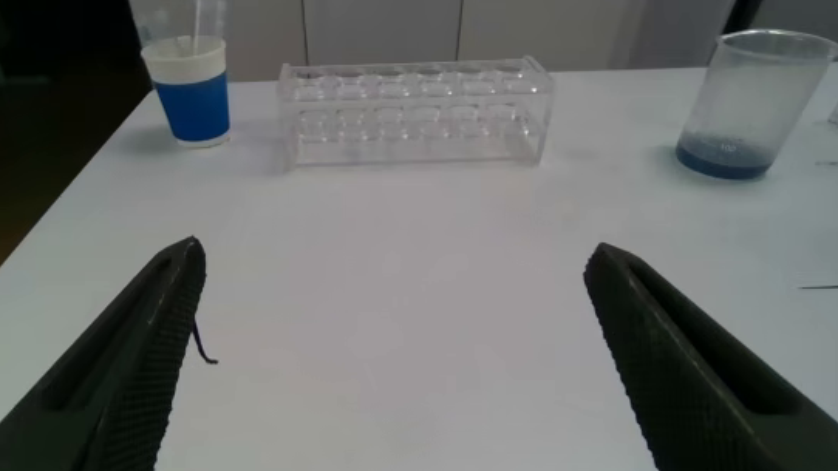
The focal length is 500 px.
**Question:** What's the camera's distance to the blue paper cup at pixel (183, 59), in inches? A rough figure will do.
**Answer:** ~17 in

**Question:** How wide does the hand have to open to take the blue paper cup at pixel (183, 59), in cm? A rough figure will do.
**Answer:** ~6 cm

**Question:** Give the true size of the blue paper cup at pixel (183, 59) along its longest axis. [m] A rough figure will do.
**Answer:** ~0.10 m

